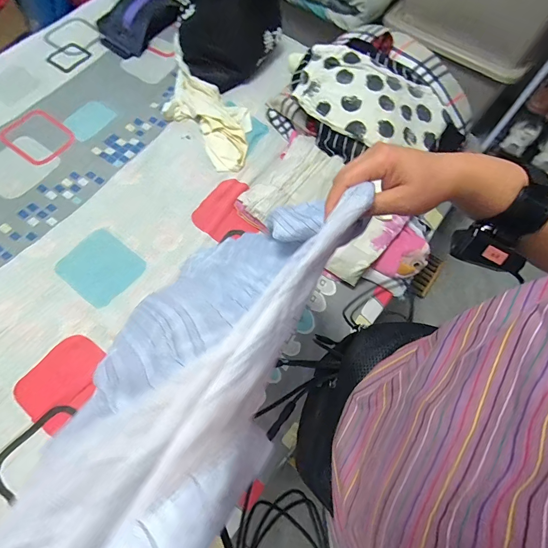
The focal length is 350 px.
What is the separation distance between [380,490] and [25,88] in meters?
1.583

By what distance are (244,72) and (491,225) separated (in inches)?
44.17

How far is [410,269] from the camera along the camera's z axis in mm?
939

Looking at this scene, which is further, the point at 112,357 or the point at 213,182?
the point at 213,182

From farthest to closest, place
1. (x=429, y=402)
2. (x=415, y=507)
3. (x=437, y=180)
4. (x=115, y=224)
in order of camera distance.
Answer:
(x=115, y=224)
(x=437, y=180)
(x=429, y=402)
(x=415, y=507)

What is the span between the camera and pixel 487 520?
17.3cm

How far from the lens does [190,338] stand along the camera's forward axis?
307mm

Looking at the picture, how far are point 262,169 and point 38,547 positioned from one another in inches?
42.45

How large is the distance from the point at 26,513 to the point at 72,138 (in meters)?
1.264

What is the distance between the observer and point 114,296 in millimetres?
926

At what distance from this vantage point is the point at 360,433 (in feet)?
1.124

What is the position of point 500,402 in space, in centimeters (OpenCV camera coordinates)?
(13.6, 7.7, 21.1)

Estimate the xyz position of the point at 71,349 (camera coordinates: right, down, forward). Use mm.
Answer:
(-497, 185, 863)

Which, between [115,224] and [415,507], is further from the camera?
[115,224]

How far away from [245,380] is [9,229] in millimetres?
1125

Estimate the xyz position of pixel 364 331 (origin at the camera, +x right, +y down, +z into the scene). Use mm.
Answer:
(114, 72, 442)

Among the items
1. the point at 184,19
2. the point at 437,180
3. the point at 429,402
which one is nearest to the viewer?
the point at 429,402

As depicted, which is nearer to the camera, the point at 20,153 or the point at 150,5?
the point at 20,153

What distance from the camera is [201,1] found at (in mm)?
1109

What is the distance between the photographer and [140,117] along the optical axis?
120.0 centimetres

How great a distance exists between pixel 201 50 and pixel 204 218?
647 millimetres

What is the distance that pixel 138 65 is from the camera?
1320 mm

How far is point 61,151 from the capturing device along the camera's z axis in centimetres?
113.0
